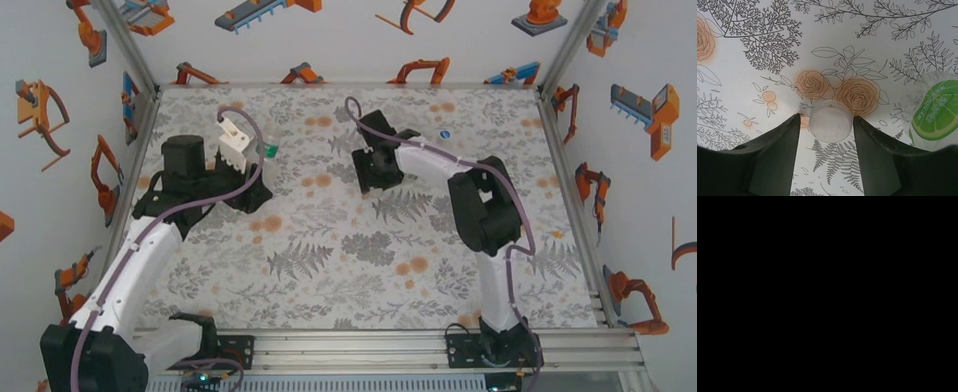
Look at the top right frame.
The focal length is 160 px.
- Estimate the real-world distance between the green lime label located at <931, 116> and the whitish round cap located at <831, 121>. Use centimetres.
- 7.4 cm
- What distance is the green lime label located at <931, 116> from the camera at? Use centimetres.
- 9.7 cm
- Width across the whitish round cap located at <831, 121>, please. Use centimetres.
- 3.9 cm
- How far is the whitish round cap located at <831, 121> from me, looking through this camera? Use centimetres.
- 13.9 cm
